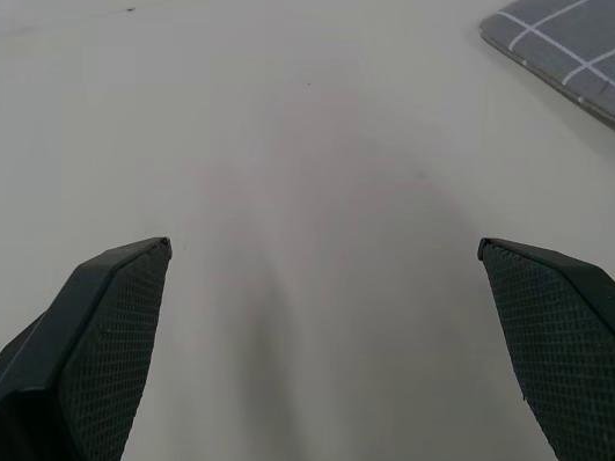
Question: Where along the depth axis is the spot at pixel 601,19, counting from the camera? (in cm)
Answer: 20.8cm

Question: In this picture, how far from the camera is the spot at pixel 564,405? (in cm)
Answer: 7.4cm

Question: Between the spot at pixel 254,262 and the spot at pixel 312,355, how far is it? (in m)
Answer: 0.038m

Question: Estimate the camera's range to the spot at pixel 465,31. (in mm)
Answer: 221mm

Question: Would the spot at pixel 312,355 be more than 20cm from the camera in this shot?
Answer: no

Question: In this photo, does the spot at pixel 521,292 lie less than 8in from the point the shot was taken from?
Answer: yes

